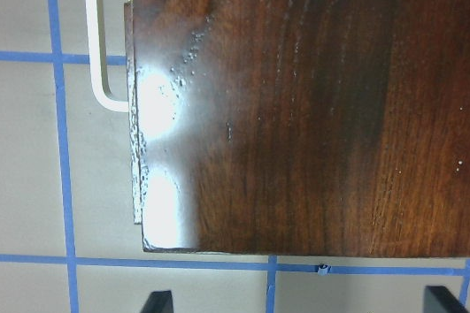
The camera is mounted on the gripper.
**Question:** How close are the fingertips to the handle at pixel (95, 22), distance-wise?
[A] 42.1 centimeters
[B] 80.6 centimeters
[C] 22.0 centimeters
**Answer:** C

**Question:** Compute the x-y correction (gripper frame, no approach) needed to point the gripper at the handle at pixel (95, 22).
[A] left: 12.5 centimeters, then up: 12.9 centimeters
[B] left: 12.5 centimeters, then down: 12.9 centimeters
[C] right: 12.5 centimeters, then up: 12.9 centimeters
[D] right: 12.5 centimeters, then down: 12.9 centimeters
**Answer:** A

